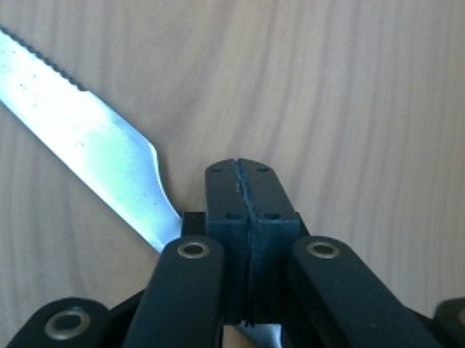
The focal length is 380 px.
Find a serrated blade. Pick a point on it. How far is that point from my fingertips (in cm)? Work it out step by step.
Where the fingertips would meet: pixel (243, 213), depth ≈ 11.2 cm
Serrated blade: pixel (95, 142), depth ≈ 11.2 cm
Forward = object depth − fingertip depth = 11.2 − 11.2 = 0.0 cm
Right of the fingertips ≈ -4.4 cm
Down from the fingertips ≈ -2.1 cm
Straight-line distance = √(forward² + right² + down²) = √(0.0² + (-4.4)² + (-2.1)²) = 4.9 cm
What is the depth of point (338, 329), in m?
0.06
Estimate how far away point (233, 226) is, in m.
0.08
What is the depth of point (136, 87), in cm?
11.3
